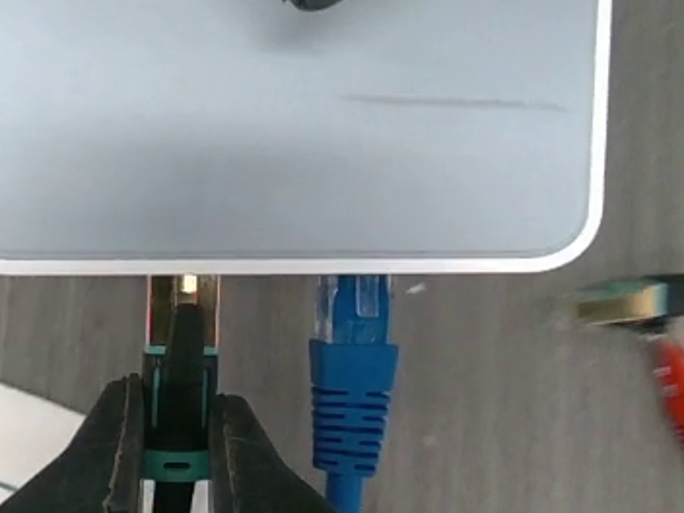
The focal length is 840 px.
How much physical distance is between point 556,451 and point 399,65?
0.419ft

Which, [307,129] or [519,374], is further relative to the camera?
[519,374]

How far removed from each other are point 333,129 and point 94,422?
56 millimetres

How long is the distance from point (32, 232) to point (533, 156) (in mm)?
76

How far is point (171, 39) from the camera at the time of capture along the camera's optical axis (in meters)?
0.119

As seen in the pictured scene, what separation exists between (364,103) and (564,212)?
3.6cm

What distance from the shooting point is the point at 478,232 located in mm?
134

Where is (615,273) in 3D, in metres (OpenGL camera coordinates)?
(0.070, -0.005, -0.234)

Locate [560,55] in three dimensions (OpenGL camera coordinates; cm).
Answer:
(3.2, 3.0, -13.5)

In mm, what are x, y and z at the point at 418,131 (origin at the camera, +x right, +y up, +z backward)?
(11, 18, -130)

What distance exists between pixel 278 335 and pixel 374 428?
59 mm

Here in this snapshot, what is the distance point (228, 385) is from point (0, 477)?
5.4 centimetres

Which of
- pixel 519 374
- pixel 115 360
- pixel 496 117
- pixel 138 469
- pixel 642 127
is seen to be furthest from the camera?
pixel 642 127

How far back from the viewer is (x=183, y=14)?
0.391ft

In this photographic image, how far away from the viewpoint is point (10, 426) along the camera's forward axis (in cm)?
16.7

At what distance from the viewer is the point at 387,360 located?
0.139 metres

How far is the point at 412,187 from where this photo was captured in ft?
0.427

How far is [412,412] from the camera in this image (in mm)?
205

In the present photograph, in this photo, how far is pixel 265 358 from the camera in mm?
192

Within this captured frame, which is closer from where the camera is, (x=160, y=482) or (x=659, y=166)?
(x=160, y=482)

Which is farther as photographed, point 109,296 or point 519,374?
point 519,374

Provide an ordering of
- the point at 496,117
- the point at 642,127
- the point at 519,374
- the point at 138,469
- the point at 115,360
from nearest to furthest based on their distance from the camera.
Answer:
the point at 138,469 < the point at 496,117 < the point at 115,360 < the point at 519,374 < the point at 642,127

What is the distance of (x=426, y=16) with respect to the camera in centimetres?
12.9
